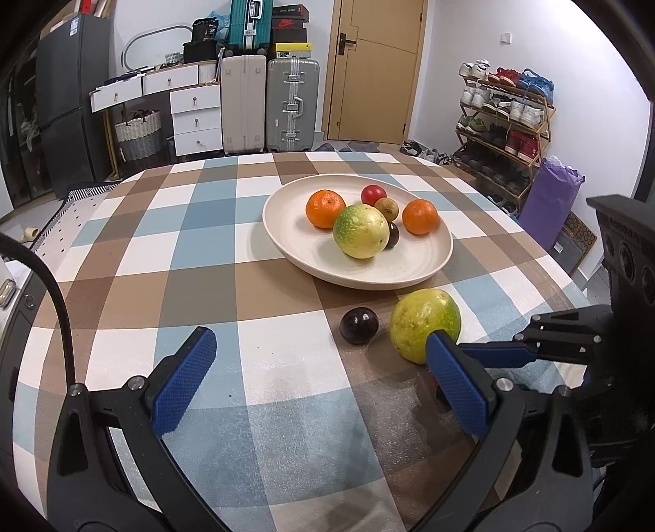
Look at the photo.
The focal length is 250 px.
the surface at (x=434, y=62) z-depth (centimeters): 181.9
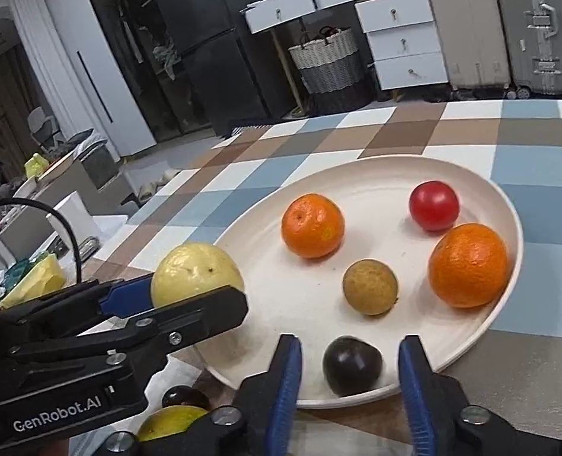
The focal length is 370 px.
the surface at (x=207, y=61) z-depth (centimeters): 229.2
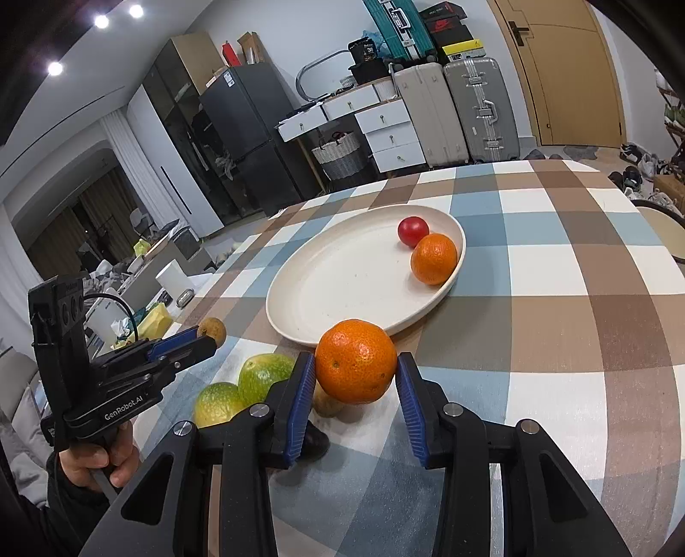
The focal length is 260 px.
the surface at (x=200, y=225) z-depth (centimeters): 321.8
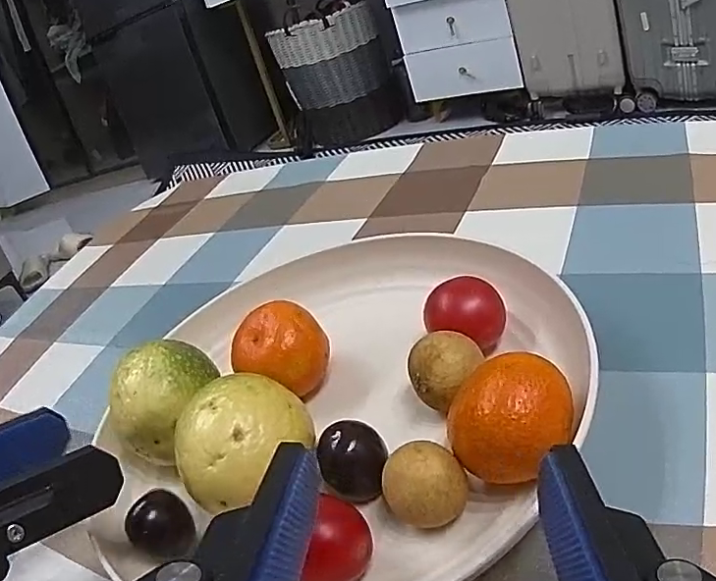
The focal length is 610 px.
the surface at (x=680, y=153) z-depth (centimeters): 35.2
